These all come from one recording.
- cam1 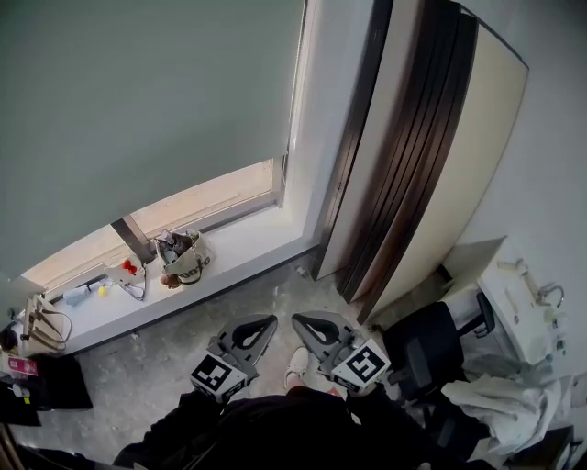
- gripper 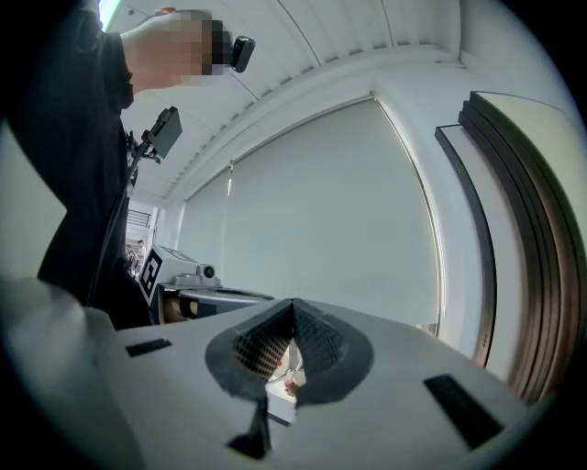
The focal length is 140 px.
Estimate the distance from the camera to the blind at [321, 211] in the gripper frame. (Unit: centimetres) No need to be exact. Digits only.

94

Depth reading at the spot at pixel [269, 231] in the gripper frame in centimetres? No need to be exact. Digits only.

115

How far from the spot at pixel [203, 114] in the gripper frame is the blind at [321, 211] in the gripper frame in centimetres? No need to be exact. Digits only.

177

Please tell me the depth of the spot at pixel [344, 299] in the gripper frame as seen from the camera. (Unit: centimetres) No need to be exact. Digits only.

77

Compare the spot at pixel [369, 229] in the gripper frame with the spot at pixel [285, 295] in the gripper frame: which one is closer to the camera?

spot at pixel [369, 229] in the gripper frame

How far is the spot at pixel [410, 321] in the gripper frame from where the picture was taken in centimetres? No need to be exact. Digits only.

56

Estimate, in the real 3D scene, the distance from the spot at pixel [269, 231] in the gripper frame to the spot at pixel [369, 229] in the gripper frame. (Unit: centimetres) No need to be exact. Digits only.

76

